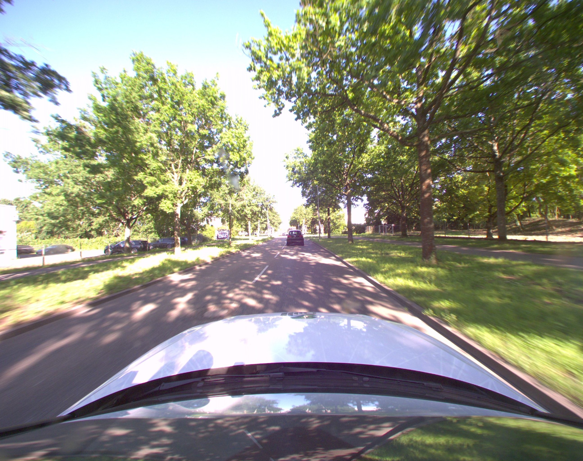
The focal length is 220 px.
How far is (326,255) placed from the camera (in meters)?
13.5

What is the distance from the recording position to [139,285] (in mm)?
6699

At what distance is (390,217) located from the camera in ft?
150

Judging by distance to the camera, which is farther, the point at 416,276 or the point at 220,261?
the point at 220,261

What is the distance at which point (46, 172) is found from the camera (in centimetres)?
1499

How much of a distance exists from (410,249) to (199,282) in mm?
10951

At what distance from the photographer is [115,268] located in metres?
9.89

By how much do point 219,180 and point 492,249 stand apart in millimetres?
16942

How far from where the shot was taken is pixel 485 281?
5399 mm

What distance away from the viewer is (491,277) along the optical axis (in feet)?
18.9

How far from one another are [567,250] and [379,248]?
313 inches

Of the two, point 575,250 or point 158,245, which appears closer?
point 575,250

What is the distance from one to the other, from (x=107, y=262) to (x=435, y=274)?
53.6ft

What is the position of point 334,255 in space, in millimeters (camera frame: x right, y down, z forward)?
(2293, 1566, 12994)

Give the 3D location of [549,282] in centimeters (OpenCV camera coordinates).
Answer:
(583, 121, 501)

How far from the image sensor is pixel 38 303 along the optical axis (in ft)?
16.5

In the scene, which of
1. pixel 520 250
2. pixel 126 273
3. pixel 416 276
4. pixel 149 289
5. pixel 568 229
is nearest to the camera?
pixel 416 276

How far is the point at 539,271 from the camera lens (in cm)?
579

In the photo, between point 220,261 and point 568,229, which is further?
point 568,229

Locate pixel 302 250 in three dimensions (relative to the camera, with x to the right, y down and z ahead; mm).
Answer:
(532, 1627, 16872)

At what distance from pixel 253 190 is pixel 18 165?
2312 centimetres

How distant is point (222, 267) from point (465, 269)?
9168 mm

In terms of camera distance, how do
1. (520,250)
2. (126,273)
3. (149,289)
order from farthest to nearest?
(520,250)
(126,273)
(149,289)
